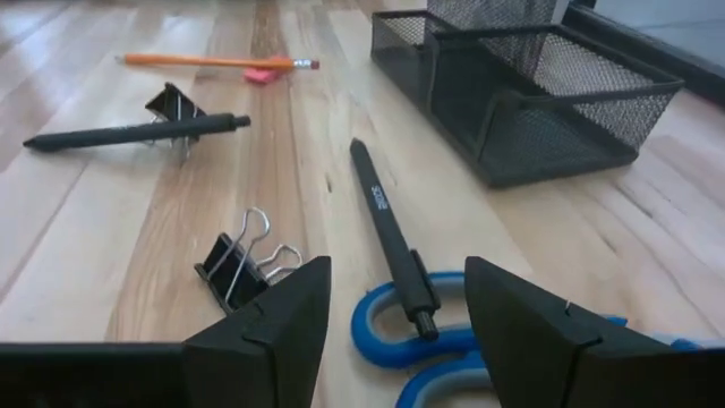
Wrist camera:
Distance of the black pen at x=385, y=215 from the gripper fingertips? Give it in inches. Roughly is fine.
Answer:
The gap is 2 in.
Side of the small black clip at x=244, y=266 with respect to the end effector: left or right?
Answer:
Left, that's it.
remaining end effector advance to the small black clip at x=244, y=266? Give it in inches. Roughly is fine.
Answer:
About 1 in.
